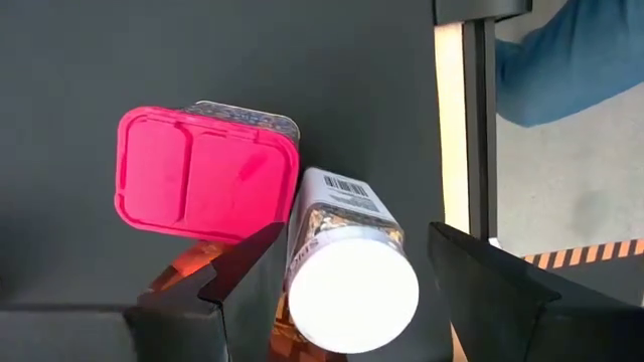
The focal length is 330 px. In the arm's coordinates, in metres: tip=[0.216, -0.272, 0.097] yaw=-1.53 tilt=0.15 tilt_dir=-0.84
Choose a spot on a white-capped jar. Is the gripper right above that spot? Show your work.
White-capped jar: pixel (352, 282)
Where the gripper would land: (354, 241)
Error right in the picture ≈ -0.004 m
Error up in the picture ≈ -0.006 m
Picture right, in the arm's axes = (cos(yaw), sin(yaw)) = (cos(-1.53), sin(-1.53)) = (0.041, -0.999)
Picture up, in the arm's axes = (-sin(yaw), cos(yaw)) = (0.999, 0.041)
Move = error right × picture right + error up × picture up = -0.004 × (0.041, -0.999) + (-0.006) × (0.999, 0.041) = (-0.006, 0.004) m
Goal = tip + move = (0.216, -0.272) + (-0.006, 0.004) = (0.210, -0.268) m
Length of the move = √((-0.006)² + 0.004²) = 0.007 m
Lined up (within 0.02 m)? 0.007 < 0.02, so yes
